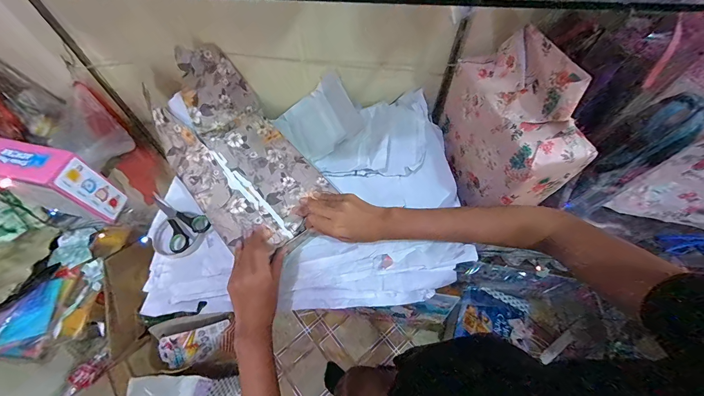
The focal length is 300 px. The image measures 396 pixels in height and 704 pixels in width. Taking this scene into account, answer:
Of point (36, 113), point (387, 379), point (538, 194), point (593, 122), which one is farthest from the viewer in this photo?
point (387, 379)

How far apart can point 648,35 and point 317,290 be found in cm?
49.7

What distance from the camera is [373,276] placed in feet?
1.574

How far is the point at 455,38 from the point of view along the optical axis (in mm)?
468

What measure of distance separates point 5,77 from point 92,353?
1113mm

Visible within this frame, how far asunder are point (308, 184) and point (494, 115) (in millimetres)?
296

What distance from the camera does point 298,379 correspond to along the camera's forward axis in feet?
4.101

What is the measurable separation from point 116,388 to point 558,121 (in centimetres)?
169.6

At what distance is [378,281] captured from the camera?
0.478m

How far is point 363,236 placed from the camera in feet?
1.499

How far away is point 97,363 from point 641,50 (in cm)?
175.3

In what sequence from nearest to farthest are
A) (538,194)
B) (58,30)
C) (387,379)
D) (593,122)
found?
1. (593,122)
2. (538,194)
3. (58,30)
4. (387,379)

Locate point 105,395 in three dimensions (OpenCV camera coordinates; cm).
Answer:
(-97.7, 78.3, 120.5)

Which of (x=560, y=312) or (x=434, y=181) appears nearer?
(x=434, y=181)

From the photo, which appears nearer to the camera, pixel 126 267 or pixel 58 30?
pixel 58 30

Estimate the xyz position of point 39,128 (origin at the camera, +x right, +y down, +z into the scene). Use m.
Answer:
(-0.600, -0.134, 0.584)

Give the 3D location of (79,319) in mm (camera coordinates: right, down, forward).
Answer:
(-773, 344, 864)

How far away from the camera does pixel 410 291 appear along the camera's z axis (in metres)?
0.470

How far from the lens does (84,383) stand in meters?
1.168

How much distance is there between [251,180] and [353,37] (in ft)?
0.954

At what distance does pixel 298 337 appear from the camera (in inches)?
51.79

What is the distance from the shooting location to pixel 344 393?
1.244m

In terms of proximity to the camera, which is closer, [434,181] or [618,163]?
[618,163]
